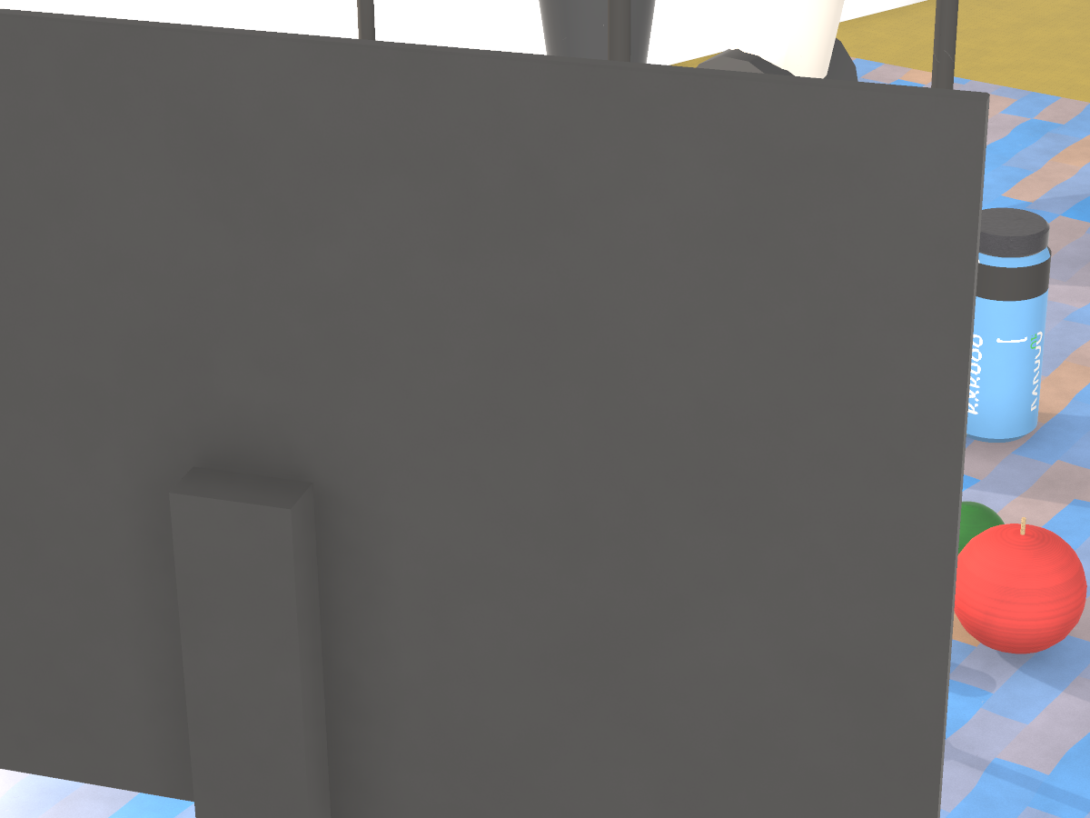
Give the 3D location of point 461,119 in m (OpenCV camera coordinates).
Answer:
(-0.032, -0.112, 1.001)

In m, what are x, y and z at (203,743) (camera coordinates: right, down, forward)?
(-0.151, 0.148, 1.136)

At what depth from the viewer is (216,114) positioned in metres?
1.032

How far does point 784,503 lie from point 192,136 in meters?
0.280

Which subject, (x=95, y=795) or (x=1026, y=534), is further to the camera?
(x=1026, y=534)

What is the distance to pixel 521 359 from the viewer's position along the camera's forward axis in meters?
1.038

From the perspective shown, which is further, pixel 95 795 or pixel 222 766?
pixel 95 795

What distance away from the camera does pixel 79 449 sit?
1.121 meters

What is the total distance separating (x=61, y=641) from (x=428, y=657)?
0.178 meters

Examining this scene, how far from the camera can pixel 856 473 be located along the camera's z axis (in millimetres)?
1016

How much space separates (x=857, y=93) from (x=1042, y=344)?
80.7cm

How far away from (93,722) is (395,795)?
148mm

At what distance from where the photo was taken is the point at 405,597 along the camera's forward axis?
1104 millimetres

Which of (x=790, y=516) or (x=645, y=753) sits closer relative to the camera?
(x=790, y=516)

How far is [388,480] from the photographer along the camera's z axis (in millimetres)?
1081

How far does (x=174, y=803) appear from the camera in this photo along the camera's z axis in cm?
136.8

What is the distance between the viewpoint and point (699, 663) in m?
1.075

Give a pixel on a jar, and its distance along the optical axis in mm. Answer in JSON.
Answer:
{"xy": [1008, 324], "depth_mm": 1700}
